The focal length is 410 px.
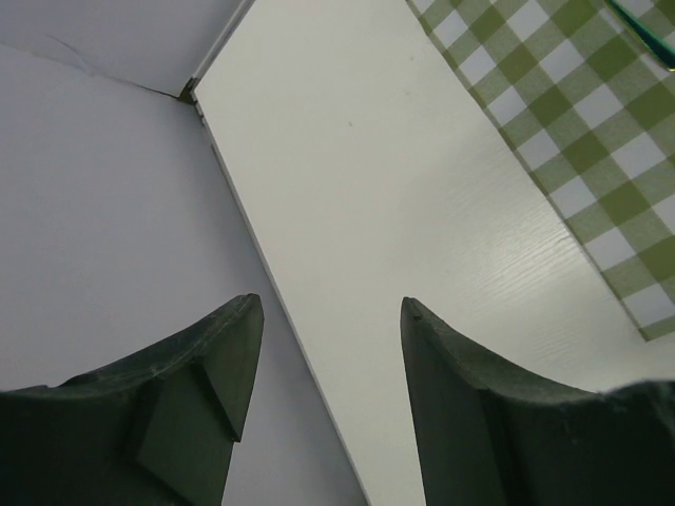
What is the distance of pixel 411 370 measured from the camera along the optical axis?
0.121 metres

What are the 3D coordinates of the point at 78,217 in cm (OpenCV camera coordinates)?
(-28.1, -4.2, 43.6)

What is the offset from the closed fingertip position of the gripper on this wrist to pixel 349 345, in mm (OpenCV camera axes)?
(13, 82, 308)

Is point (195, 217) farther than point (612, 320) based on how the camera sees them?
Yes

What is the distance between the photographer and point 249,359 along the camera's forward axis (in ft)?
0.425

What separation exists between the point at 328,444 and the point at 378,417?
8.6 cm

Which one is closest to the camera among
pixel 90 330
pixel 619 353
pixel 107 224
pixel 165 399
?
pixel 165 399

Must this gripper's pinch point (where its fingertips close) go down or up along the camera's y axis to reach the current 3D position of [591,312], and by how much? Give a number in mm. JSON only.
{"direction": "down", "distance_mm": 27}

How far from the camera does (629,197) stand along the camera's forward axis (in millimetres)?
300

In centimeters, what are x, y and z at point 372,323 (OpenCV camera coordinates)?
(3.3, 7.0, 43.9)

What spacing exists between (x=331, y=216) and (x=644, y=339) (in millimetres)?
308

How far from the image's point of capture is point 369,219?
43.9 cm

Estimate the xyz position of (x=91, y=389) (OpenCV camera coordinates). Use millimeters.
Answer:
(-39, 21, 63)

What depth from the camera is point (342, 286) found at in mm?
462

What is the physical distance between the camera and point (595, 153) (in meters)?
0.313

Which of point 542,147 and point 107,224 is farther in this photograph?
point 107,224

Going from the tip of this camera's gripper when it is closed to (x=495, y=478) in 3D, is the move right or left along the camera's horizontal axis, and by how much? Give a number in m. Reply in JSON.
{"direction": "right", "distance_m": 0.027}

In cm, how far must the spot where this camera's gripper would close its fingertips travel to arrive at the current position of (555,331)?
25.9

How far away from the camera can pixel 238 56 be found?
563 millimetres

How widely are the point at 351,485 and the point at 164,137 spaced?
0.526 m

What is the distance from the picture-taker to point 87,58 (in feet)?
1.778

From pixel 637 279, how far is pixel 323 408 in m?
0.349

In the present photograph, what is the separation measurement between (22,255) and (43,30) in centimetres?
30.0

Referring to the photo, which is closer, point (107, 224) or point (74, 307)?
point (74, 307)

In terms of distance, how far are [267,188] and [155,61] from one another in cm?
26.8

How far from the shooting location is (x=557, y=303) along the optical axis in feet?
1.086

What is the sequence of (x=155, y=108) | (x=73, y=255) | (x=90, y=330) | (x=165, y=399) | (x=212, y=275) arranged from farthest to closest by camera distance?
(x=155, y=108)
(x=212, y=275)
(x=73, y=255)
(x=90, y=330)
(x=165, y=399)
